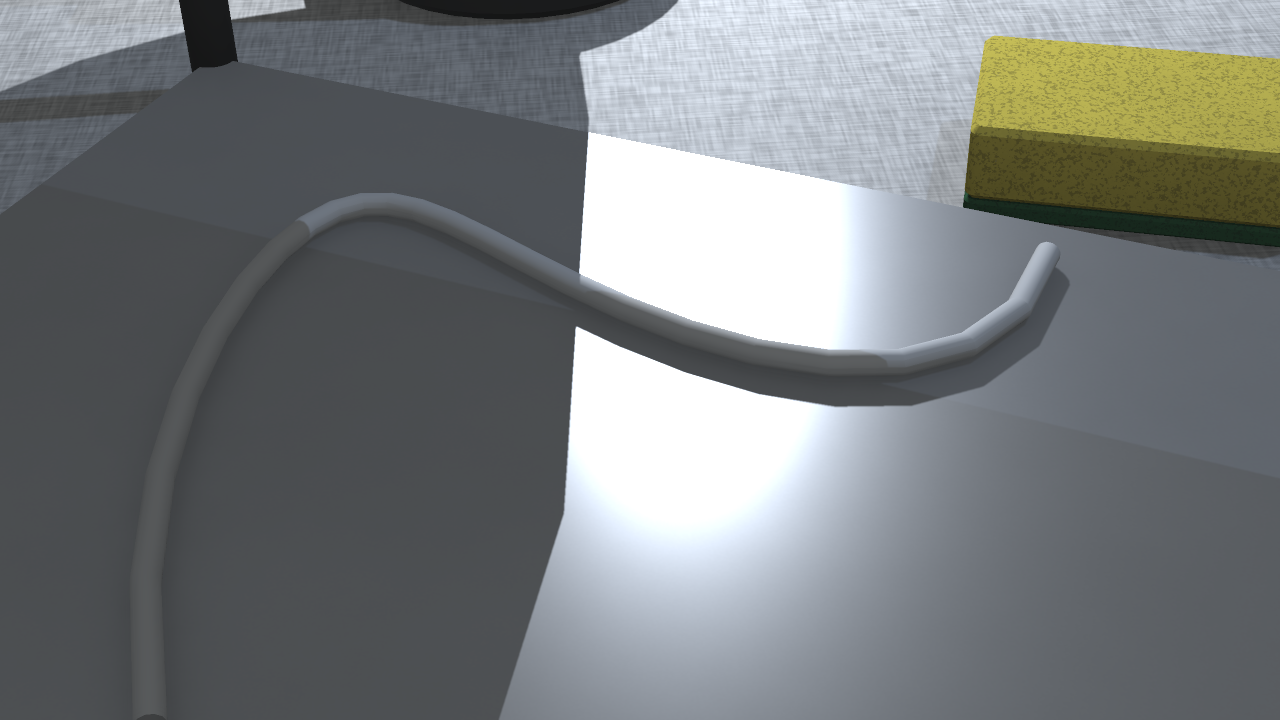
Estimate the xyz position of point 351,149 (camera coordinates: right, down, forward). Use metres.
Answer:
(-0.088, -0.065, 0.557)

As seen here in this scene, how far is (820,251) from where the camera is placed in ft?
1.660

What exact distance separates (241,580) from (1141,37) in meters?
0.392

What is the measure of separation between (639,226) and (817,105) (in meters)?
0.115

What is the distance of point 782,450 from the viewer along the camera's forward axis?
1.429ft

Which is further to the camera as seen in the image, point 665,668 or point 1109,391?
point 1109,391

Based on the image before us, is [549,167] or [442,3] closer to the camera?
[549,167]

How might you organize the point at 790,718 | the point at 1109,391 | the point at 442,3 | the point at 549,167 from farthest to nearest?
the point at 442,3, the point at 549,167, the point at 1109,391, the point at 790,718

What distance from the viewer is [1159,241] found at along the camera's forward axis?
0.534m

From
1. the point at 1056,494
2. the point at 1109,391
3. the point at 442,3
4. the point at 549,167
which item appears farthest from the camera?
the point at 442,3

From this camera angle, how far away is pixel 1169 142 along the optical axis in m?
0.520

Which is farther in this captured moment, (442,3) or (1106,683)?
(442,3)

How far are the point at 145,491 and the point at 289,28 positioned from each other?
11.22 inches

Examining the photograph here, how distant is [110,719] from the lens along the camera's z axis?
0.370 meters

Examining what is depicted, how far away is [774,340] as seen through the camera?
472 mm

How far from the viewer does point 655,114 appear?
23.71 inches

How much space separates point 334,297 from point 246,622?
124 mm

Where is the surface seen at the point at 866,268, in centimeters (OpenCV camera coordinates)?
(6.2, -2.5, 49.9)

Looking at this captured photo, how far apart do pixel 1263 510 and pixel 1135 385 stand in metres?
0.051

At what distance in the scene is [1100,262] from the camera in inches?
19.65

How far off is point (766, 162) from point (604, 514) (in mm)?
192

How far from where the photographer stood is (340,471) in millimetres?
432

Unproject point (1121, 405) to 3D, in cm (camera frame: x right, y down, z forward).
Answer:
(11.9, 1.1, 44.7)
